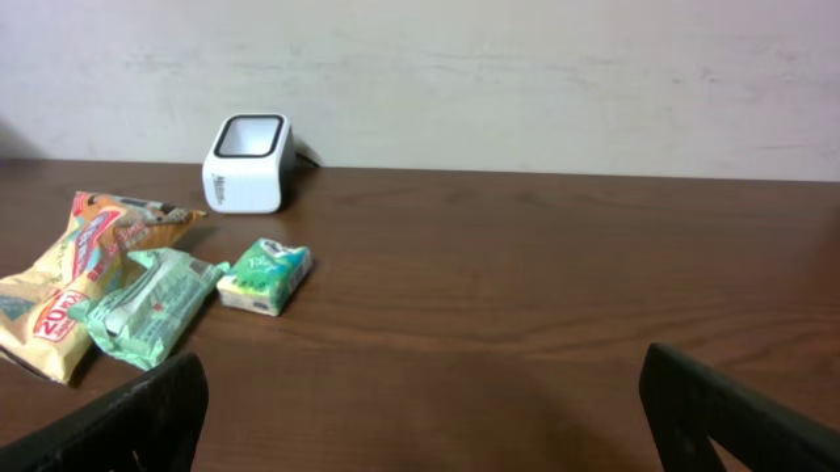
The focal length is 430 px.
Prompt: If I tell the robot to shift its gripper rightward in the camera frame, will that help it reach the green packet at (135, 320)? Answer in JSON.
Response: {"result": "no"}

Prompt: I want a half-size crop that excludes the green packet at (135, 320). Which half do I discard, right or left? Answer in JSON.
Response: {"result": "left"}

